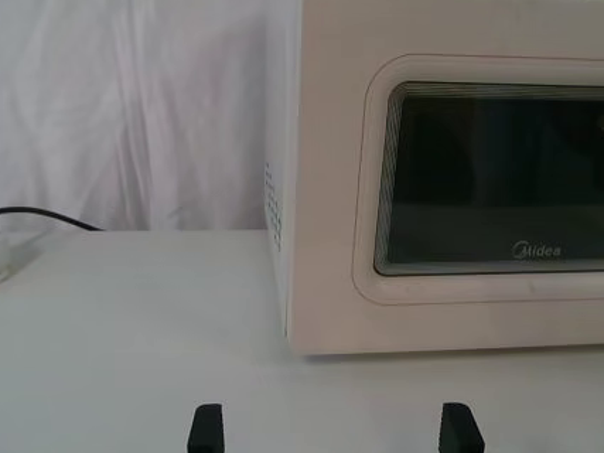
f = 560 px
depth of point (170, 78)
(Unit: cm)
63.1cm.
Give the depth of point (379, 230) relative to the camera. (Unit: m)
0.364m.
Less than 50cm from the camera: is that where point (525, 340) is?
Yes.
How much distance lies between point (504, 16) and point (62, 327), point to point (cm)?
37.6cm.
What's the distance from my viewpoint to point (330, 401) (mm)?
360mm.
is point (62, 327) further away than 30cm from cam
Yes.
